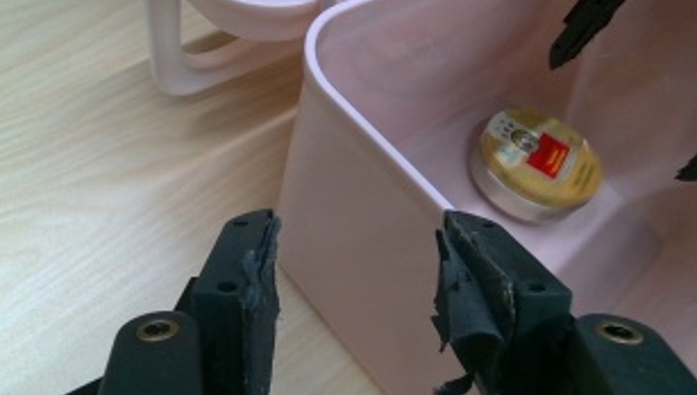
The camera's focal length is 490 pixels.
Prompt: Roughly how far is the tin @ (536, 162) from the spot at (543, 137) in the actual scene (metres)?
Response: Roughly 0.021 m in a straight line.

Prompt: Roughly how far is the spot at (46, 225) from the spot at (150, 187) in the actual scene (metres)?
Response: Roughly 0.051 m in a straight line.

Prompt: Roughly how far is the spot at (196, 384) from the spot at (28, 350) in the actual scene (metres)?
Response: Roughly 0.180 m in a straight line.

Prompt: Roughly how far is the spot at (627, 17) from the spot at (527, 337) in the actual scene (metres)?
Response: Roughly 0.254 m in a straight line.

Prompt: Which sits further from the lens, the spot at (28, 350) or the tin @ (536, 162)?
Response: The tin @ (536, 162) sits farther back.

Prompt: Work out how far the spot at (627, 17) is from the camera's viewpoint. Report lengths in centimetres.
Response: I'd estimate 27.0 cm.

